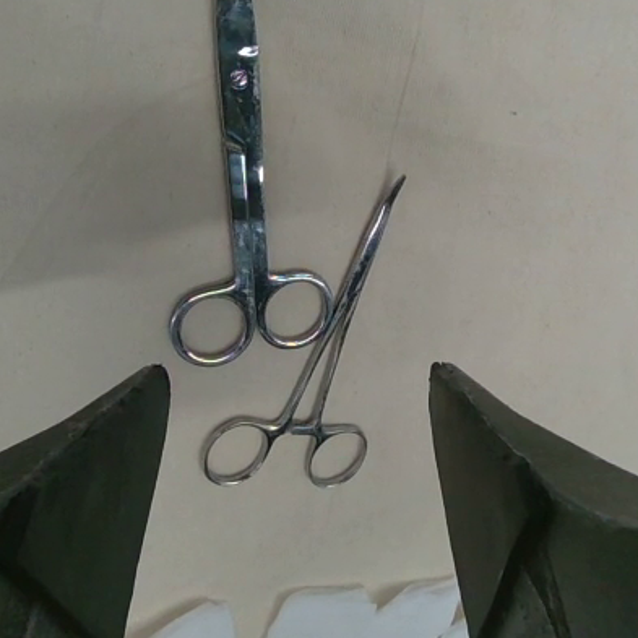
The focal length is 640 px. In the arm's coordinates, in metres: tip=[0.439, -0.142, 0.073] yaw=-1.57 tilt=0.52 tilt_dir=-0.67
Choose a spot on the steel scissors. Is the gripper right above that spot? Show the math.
Steel scissors: pixel (254, 284)
Going straight down, the gripper lands at: (247, 275)
Offset right in the image ≈ 0.002 m
Offset up in the image ≈ -0.004 m
Image right, in the arm's axes = (cos(yaw), sin(yaw)) = (cos(-1.57), sin(-1.57)) = (0.001, -1.000)
Image up, in the arm's axes = (-sin(yaw), cos(yaw)) = (1.000, 0.001)
Move = offset right * image right + offset up * image up = 0.002 * (0.001, -1.000) + (-0.004) * (1.000, 0.001) = (-0.004, -0.002) m
Target = tip + move = (0.439, -0.142) + (-0.004, -0.002) = (0.435, -0.144) m
Distance to move = sqrt((-0.004)^2 + (-0.002)^2) = 0.004 m
Lined up (within 0.02 m)? 0.004 < 0.02, so yes
